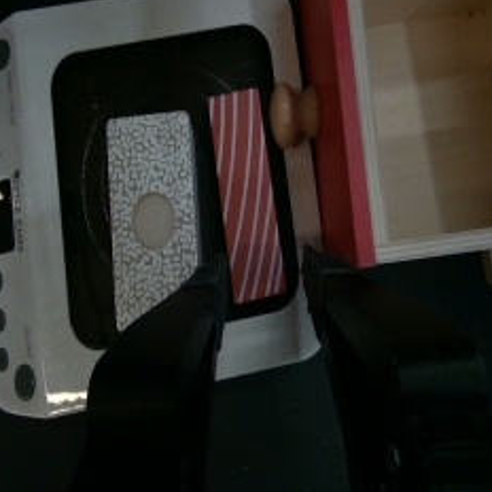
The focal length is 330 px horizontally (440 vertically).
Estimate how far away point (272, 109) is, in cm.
16.2
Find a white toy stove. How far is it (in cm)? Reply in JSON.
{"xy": [51, 213], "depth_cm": 16.8}
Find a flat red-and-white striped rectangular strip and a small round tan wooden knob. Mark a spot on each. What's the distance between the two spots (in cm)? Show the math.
Flat red-and-white striped rectangular strip: pixel (247, 196), depth ~ 16.3 cm
Small round tan wooden knob: pixel (293, 111), depth ~ 15.9 cm
Gap across the image ~ 3.7 cm
Depth gap = 16.3 - 15.9 = 0.4 cm
Distance = sqrt(gap across the image**2 + depth gap**2) = sqrt(3.7**2 + 0.4**2) = 3.7 cm
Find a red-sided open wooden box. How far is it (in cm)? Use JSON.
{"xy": [423, 117], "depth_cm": 20.1}
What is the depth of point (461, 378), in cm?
7.1
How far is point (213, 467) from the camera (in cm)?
17.9
